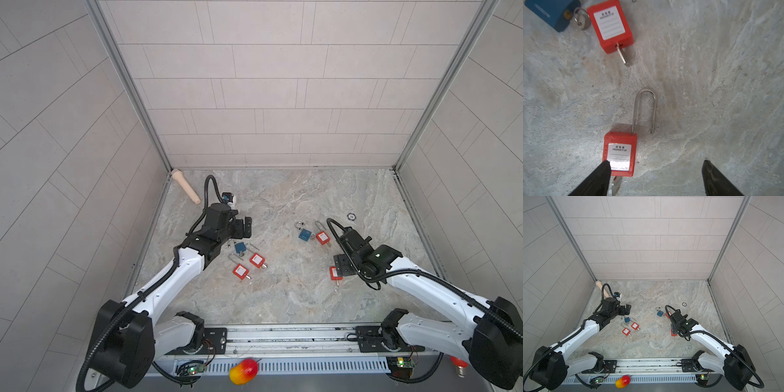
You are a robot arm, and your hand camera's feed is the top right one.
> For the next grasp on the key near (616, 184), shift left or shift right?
That's left.
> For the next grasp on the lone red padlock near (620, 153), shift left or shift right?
That's left.
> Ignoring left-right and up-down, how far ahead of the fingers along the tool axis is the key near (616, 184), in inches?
About 1.2 in.
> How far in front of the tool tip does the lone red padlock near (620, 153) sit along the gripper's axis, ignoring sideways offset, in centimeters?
About 3.7 cm.
